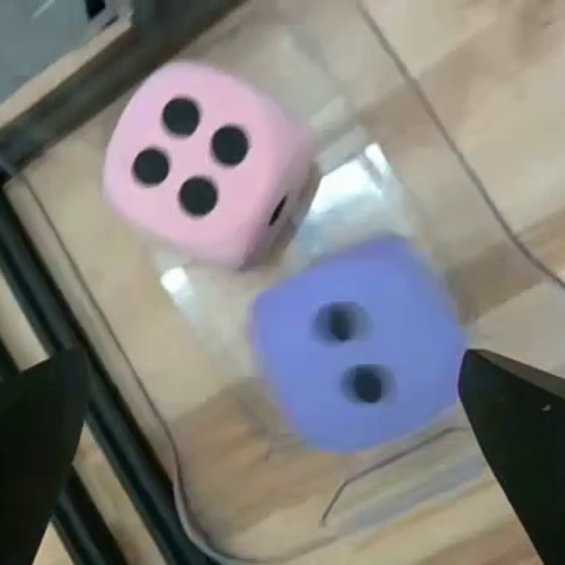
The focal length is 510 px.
If the image is read out row by row starting from the top, is the purple die at x=357, y=346 reached before the pink die at x=207, y=143? Answer: no
Looking at the front of a transparency of this image, is the purple die at x=357, y=346 on the right or left of the pink die at x=207, y=143? Answer: right
With x increasing to the right across the image, is the x-coordinate of the purple die at x=357, y=346 less than that of the pink die at x=207, y=143? Answer: no
